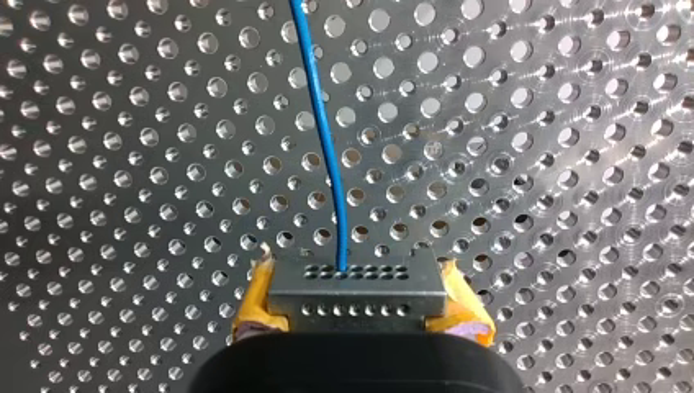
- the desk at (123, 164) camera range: 25.5 cm.
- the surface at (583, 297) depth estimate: 25.2 cm.
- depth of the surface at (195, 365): 29.2 cm.
